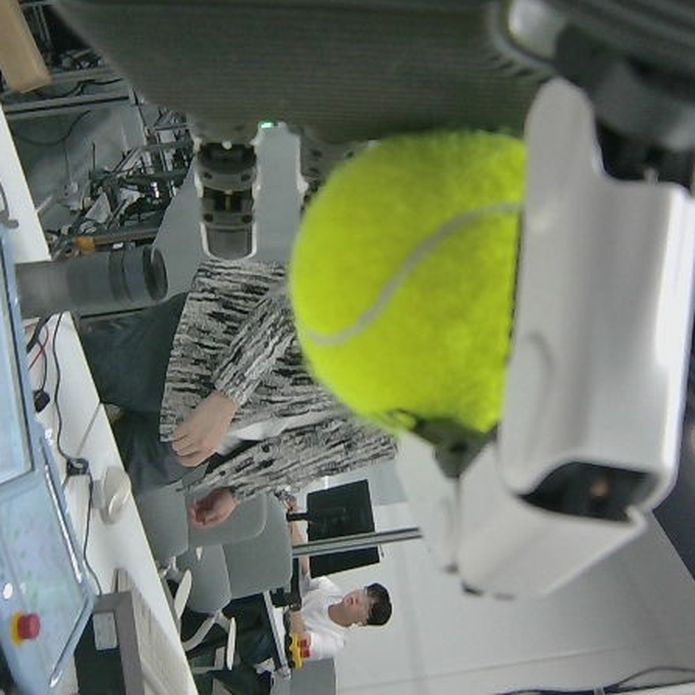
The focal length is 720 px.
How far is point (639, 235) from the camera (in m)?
0.068
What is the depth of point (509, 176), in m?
0.099
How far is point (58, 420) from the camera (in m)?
1.094
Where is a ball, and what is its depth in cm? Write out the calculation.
Position in the image: (417, 279)
Edges: (388, 431), (414, 136)
Span in pixels = sqrt((414 - 388)**2 + (431 - 136)**2) = 296 px
Actual span ~ 4.5 cm
Distance = focal length * actual span / span in pixels = 720 * 4.5 / 296 = 10.9 cm
